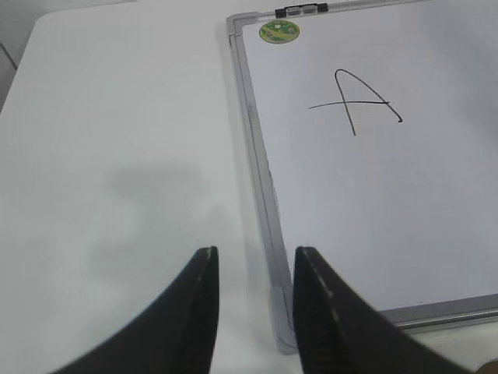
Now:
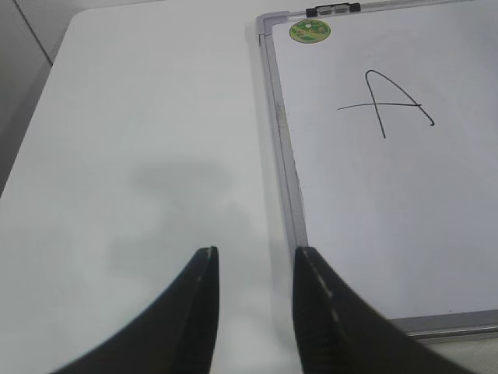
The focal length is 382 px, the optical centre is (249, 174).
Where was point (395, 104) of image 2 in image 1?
[364, 101]
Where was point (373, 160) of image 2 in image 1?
[344, 157]
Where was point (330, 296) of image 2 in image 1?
on the gripper
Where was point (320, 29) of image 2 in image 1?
[290, 29]
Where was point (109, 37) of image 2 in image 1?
[75, 40]
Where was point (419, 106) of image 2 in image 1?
[387, 103]
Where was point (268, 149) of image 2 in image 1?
[241, 151]
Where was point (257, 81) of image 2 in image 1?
[229, 82]
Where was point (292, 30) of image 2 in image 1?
[261, 31]
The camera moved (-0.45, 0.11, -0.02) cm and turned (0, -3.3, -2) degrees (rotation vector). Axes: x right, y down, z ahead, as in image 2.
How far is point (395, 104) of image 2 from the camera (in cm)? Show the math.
Match in image 1: (364, 101)
Lens distortion: small
With the camera's turn undone = (364, 101) rotated by (0, 3.3, 2) degrees = (391, 104)
Shift in x = 391 - 395 = -4 px, too small to triangulate
Depth ≈ 45.2 cm
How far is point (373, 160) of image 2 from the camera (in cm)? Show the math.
Match in image 1: (344, 157)
Lens distortion: small
With the camera's turn undone = (344, 157) rotated by (0, 3.3, 2) degrees = (368, 160)
Shift in x = 368 - 373 = -5 px, too small to triangulate
Depth ≈ 40.7 cm
